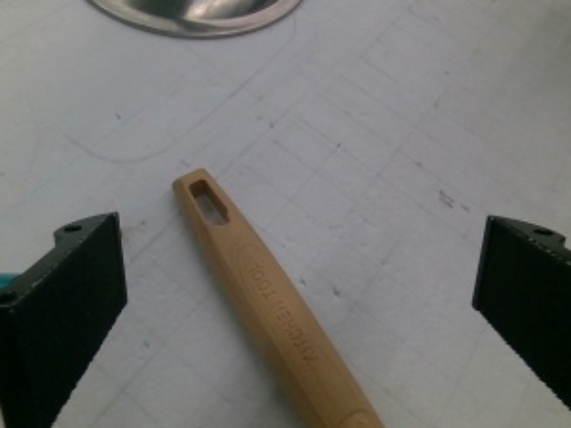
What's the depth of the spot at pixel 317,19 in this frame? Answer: around 237 mm
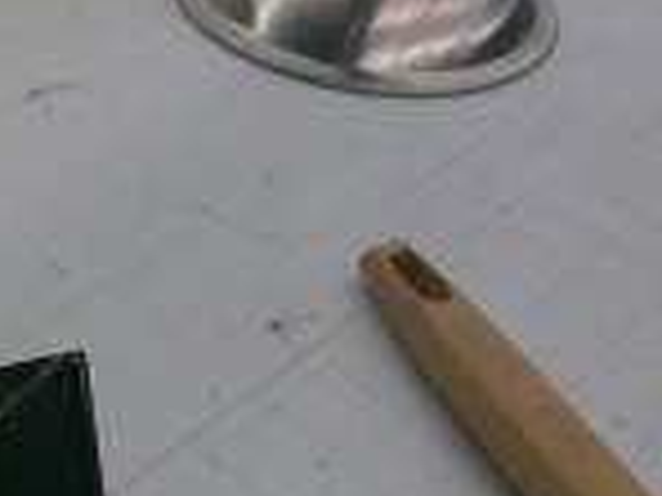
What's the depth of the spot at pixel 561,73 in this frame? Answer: around 360 mm
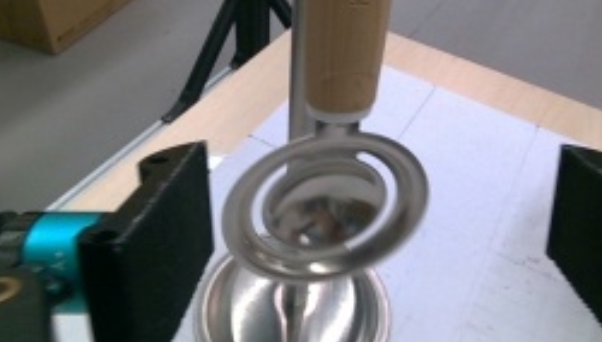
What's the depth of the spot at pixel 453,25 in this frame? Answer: around 1920 mm
